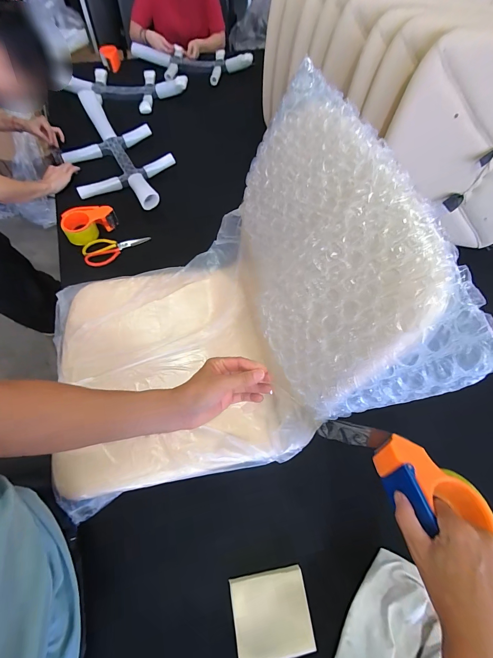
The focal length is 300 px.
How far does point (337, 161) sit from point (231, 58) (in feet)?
5.211

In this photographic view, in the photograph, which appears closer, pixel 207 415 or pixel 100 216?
pixel 207 415

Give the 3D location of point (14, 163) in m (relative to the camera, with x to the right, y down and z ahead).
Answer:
(-1.184, -0.841, 1.519)

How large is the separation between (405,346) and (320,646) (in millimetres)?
500

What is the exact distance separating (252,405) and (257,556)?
10.71 inches

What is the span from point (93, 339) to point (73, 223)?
402 mm

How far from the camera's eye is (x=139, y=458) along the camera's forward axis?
0.529m

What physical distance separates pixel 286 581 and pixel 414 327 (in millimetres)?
480

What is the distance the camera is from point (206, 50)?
62.21 inches

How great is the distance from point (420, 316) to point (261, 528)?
528mm

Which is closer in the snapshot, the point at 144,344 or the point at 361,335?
the point at 361,335

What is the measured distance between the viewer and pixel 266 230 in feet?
1.603

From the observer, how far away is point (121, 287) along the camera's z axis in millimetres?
717

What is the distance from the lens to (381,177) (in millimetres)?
342

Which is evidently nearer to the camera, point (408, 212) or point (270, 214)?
point (408, 212)

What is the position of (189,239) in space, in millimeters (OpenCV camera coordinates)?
(-167, -261, 866)

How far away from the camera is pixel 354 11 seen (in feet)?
2.436

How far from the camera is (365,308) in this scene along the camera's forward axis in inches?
12.47

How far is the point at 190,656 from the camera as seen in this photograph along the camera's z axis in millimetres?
465

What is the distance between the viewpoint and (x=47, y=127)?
1081 millimetres

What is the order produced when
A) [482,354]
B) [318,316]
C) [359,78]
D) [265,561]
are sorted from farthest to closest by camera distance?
[359,78] > [265,561] > [318,316] > [482,354]

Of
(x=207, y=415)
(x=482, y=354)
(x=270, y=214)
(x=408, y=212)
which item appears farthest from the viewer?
(x=270, y=214)

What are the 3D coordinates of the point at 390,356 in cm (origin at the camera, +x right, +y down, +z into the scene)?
(13.8, 2.6, 28.5)
